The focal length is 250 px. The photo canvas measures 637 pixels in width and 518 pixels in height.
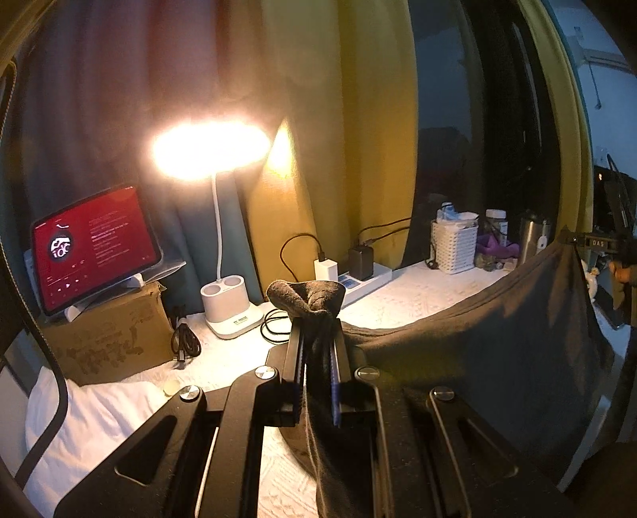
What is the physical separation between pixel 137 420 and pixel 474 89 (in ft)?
5.156

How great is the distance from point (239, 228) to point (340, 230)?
0.210m

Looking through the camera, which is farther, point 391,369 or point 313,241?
point 313,241

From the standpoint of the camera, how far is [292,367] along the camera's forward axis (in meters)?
0.082

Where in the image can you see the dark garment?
(478, 339)

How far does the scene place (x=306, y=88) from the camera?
337 millimetres

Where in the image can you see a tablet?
(94, 247)

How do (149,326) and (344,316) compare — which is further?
(344,316)

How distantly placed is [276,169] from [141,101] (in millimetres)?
268

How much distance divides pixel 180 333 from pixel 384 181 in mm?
490

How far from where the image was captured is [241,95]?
306 mm

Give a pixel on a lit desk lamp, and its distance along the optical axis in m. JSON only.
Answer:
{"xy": [211, 150], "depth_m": 0.301}

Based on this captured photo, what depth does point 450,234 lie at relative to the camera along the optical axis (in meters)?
0.507

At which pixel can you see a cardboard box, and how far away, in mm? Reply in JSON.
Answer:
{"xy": [116, 339], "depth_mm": 265}

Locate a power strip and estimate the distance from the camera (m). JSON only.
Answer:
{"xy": [357, 284], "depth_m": 0.503}

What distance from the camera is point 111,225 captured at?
0.293 metres

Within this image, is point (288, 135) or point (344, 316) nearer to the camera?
point (288, 135)

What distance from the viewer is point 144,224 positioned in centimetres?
33.0

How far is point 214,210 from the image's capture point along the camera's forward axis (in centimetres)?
38.2

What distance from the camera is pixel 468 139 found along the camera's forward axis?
2.755 ft

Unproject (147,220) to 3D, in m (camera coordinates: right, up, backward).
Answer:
(-0.284, 0.074, -0.336)

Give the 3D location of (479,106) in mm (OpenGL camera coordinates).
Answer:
(802, 777, -819)
